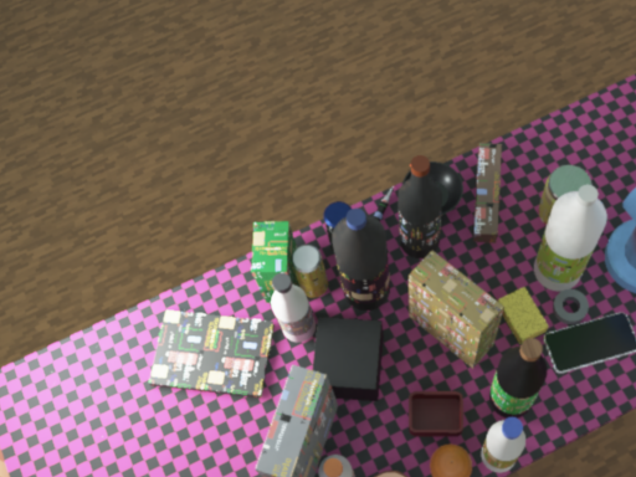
The picture puts the surface at <552, 196> at a depth of 1.53 metres.
From the lens, the box at <272, 255> is about 1.49 metres away.
The distance of the box at <272, 255> from the surface at <573, 451> is about 1.22 metres.
Measured in 3D, the distance from the surface at <608, 322> to the tray at <436, 414> is 0.35 metres.
Measured from the camera, the surface at <573, 451> sits behind the tray at <436, 414> by 0.77 metres.
The surface at <527, 318> is at a depth of 1.52 metres.
